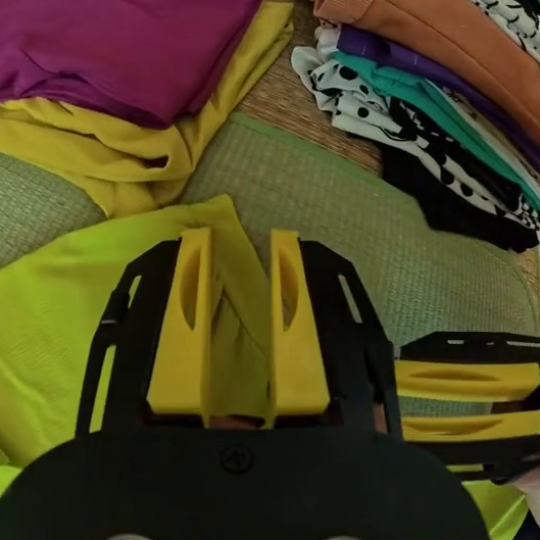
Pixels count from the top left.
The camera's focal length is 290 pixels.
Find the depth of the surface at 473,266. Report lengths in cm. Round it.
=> 26cm
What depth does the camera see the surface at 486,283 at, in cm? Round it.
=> 26cm
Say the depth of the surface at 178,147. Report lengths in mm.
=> 155mm
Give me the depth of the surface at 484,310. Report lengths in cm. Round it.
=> 25cm
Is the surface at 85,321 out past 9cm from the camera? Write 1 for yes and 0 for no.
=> 1
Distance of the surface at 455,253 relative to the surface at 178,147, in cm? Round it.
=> 27cm
